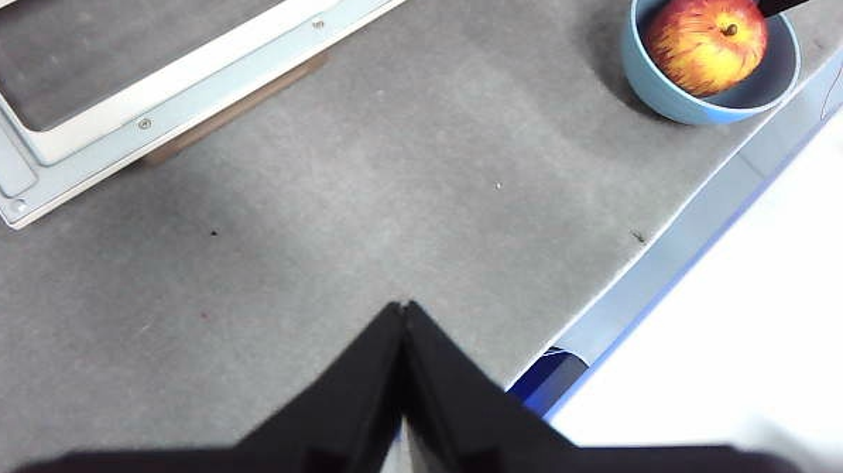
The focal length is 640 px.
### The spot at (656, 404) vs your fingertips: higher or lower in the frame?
Lower.

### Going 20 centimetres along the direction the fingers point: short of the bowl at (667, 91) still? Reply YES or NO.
YES.

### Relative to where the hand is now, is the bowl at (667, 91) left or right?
Right.

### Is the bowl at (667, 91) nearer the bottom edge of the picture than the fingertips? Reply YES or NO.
NO.

